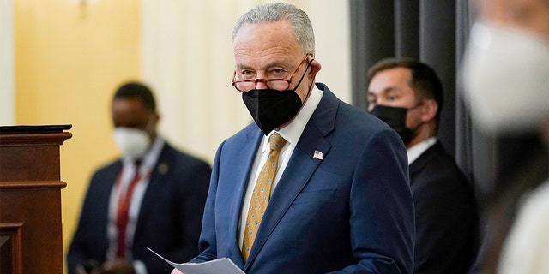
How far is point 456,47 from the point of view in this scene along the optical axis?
705cm

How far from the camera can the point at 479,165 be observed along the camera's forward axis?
6.55m

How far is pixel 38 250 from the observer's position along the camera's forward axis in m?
4.24

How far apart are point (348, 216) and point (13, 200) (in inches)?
32.8

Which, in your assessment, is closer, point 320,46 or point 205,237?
point 205,237

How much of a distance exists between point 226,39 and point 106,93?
1168mm

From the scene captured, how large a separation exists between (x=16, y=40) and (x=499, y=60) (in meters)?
10.0

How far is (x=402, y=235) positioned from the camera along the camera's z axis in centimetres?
403

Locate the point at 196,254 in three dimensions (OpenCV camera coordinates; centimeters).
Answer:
(-33, 50, 740)

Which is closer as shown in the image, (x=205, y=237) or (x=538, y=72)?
(x=538, y=72)

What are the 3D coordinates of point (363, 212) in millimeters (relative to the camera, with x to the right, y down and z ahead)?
(201, 172, 3932)

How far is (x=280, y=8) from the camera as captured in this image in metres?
4.22

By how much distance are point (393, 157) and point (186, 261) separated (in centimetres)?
340

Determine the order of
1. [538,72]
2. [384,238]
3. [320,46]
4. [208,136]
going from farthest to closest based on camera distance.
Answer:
[208,136], [320,46], [384,238], [538,72]

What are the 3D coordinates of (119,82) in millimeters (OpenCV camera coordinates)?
(-1063, -374, 11906)

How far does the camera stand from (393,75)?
21.7ft

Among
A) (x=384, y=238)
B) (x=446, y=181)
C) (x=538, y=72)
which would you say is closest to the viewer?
(x=538, y=72)

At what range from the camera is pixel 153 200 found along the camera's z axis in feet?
25.2

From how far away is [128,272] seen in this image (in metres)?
7.34

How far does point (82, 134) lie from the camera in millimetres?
11852

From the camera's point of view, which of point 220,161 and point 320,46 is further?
point 320,46

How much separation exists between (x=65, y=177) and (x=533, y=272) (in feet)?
32.7

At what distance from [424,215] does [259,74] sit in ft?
6.02
